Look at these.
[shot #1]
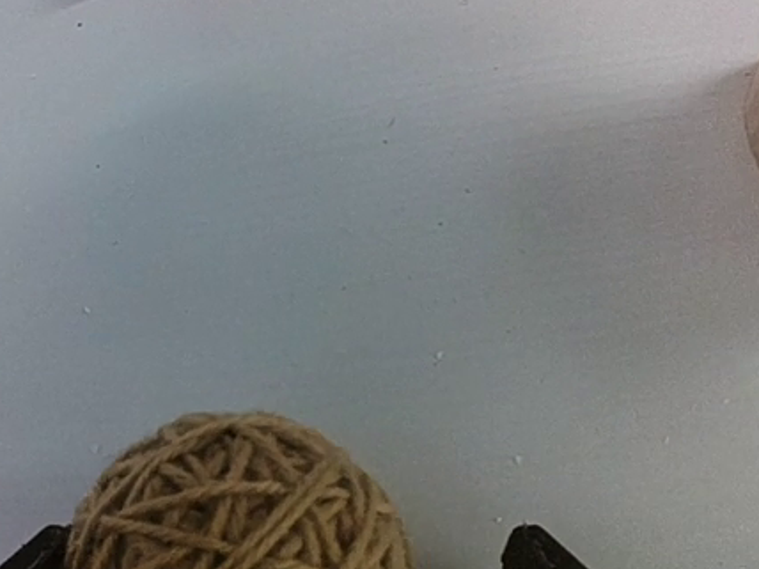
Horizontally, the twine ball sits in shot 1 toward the left.
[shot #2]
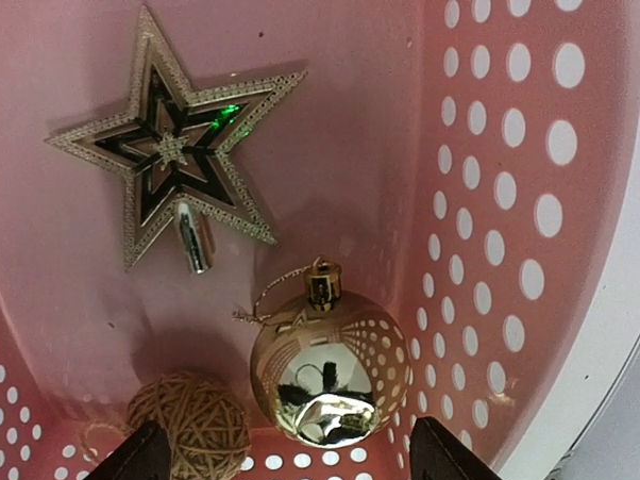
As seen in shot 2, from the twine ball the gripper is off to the right.
